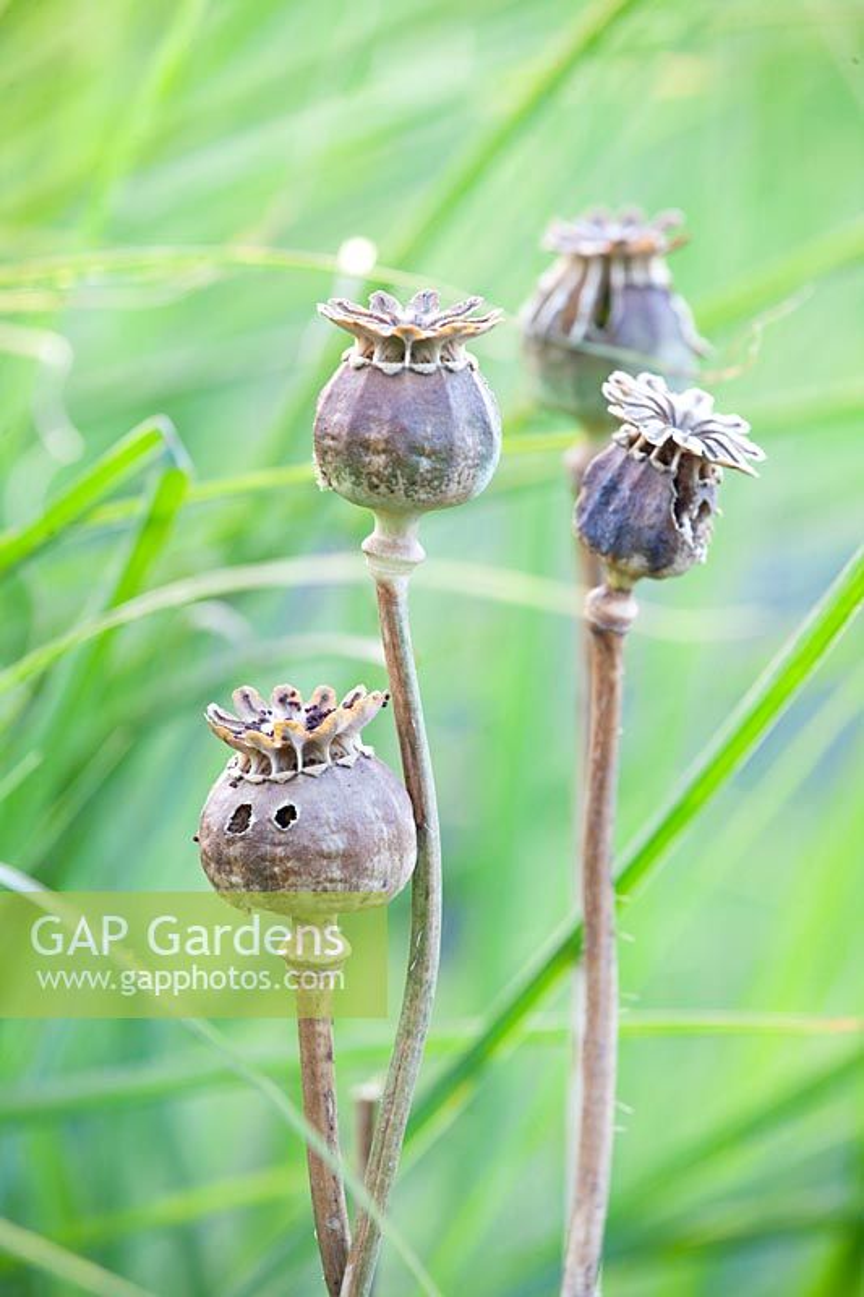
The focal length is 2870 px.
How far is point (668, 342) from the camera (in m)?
0.577
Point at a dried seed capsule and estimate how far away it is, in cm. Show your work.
Position in the image: (305, 803)
Edge pixels: (248, 686), (354, 908)
Size in pixels = sqrt((354 - 248)^2 + (908 - 686)^2) = 246 px
True size ≈ 3.8 cm
Depth = focal length * true size / size in pixels = 2870 * 3.8 / 246 = 44.3 cm
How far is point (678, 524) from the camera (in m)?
0.475
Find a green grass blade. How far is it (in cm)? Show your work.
Position in the image: (153, 532)
Edge pixels: (114, 607), (182, 467)
Size in pixels = sqrt((182 - 114)^2 + (607 - 467)^2) = 156 px
True size ≈ 3.1 cm
Depth = focal length * true size / size in pixels = 2870 * 3.1 / 156 = 57.0 cm
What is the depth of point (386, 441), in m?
0.438
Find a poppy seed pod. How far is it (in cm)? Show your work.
Position in the image: (407, 407)
Edge pixels: (402, 516), (417, 294)
Size in pixels = sqrt((417 - 402)^2 + (516 - 294)^2) = 223 px
True size ≈ 3.4 cm
Depth = focal length * true size / size in pixels = 2870 * 3.4 / 223 = 43.8 cm
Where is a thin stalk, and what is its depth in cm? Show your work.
Position in the image: (582, 728)
Edge pixels: (569, 1208), (589, 430)
Size in pixels = sqrt((589 - 569)^2 + (1208 - 430)^2) = 778 px
True size ≈ 15.8 cm
Depth = focal length * true size / size in pixels = 2870 * 15.8 / 778 = 58.3 cm
